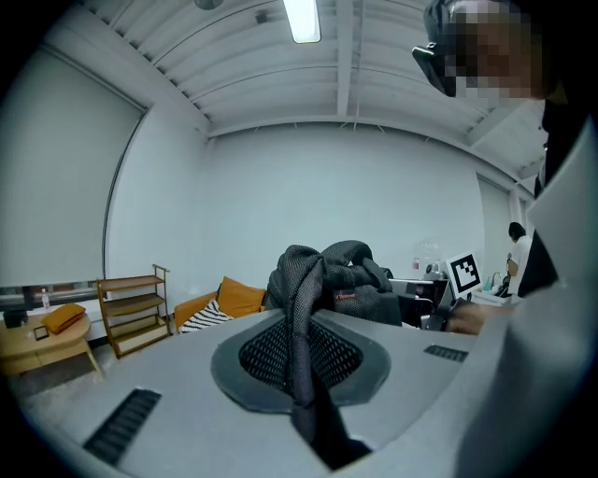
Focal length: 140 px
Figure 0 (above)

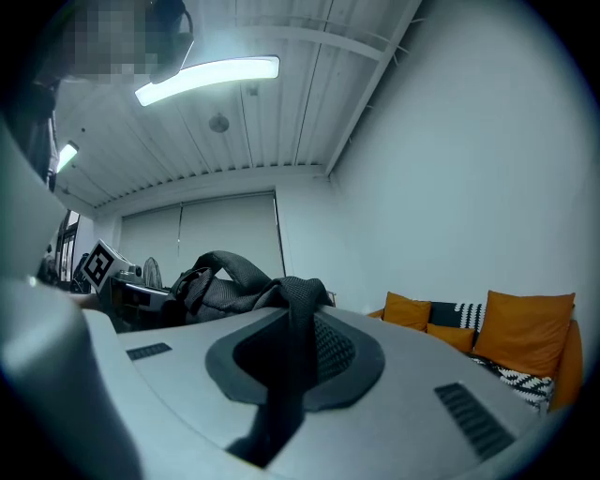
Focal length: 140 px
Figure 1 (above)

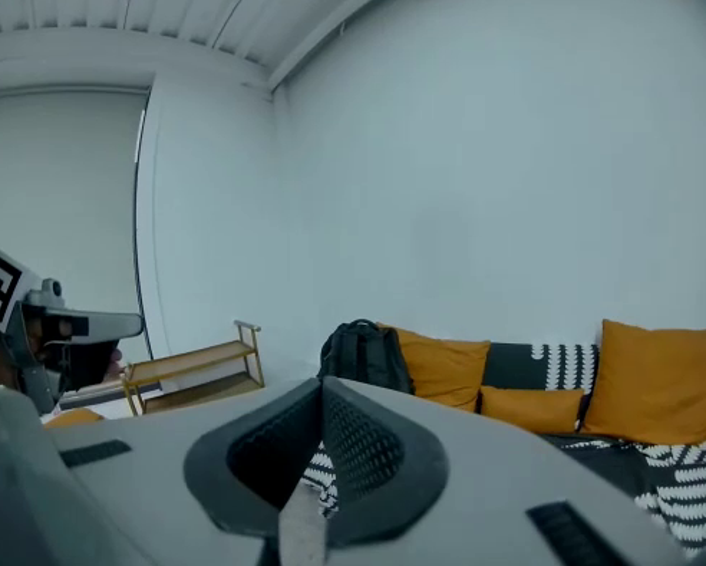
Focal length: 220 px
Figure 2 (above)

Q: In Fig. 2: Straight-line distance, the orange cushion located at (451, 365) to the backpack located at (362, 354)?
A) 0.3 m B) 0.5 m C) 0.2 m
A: A) 0.3 m
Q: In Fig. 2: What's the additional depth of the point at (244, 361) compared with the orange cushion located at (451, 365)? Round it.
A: 0.5 m
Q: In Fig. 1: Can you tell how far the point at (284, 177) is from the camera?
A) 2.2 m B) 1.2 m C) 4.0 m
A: A) 2.2 m
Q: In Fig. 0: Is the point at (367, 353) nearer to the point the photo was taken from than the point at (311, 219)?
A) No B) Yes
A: B) Yes
